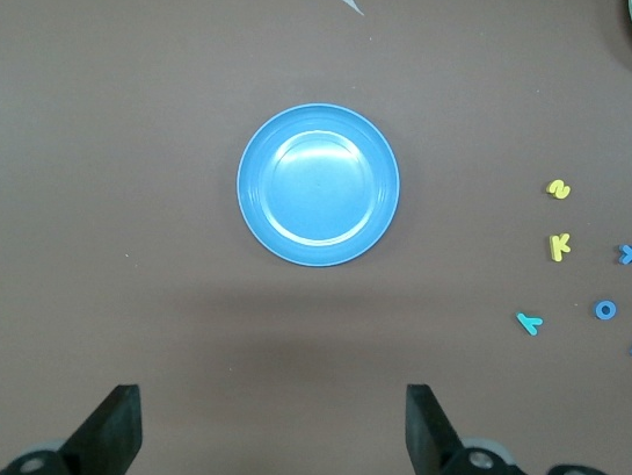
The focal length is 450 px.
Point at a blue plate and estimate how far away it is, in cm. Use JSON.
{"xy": [318, 175], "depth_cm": 56.1}
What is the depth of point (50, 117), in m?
0.58
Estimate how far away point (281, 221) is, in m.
0.56
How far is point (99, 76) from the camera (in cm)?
57.1
